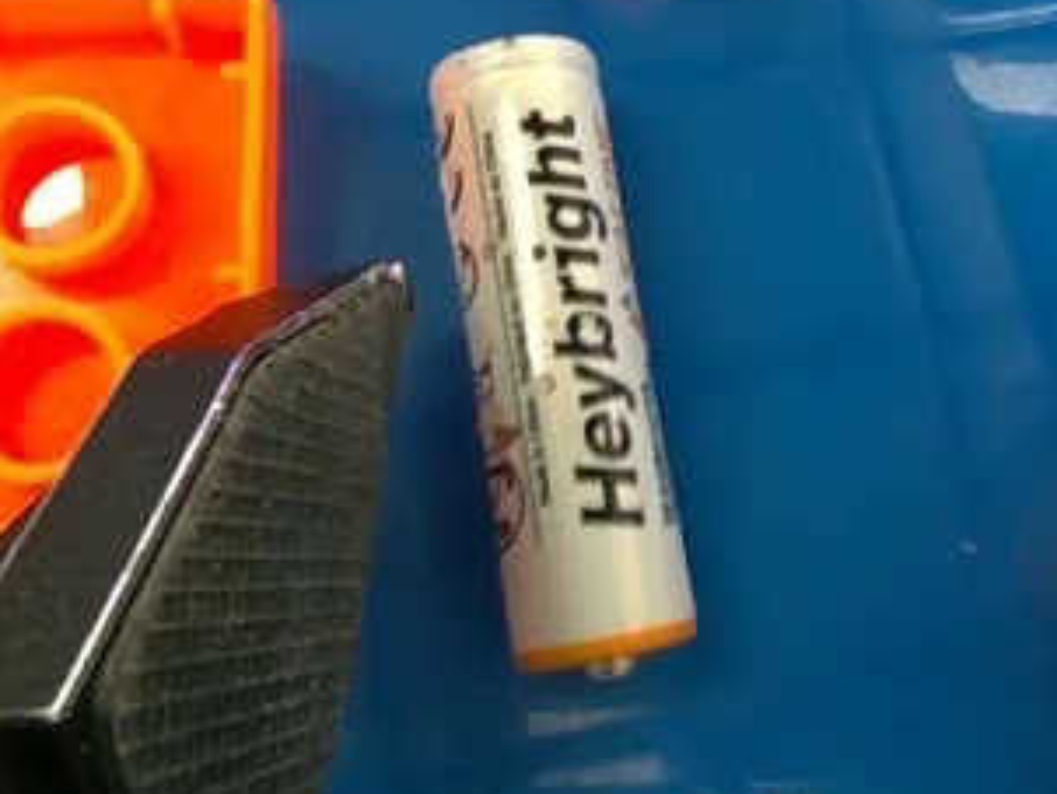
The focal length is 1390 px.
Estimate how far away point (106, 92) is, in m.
0.11
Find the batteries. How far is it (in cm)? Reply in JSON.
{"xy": [561, 351], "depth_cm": 10.6}
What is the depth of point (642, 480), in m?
0.10
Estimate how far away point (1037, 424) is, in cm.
12.0
